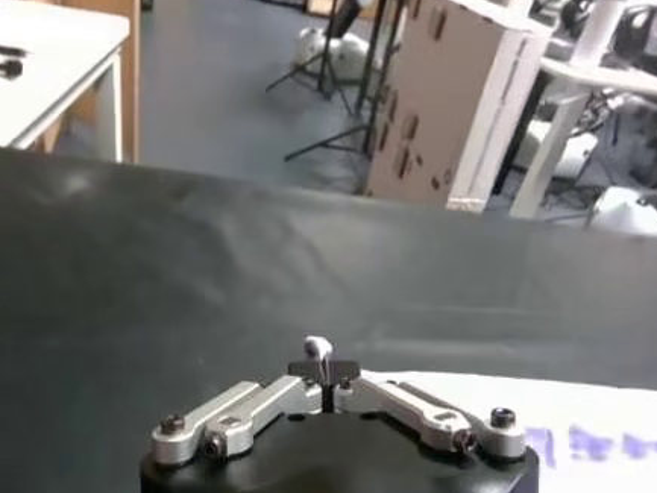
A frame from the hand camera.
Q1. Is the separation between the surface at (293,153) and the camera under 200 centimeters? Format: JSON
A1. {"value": false}

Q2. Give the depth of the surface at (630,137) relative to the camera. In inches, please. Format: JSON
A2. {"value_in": 146.8}

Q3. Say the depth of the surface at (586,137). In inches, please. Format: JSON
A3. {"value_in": 110.6}

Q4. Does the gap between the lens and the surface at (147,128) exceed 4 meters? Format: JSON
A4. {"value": false}

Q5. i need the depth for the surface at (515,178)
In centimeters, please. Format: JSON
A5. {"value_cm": 273.2}

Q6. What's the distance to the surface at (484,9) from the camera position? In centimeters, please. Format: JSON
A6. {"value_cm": 122.9}

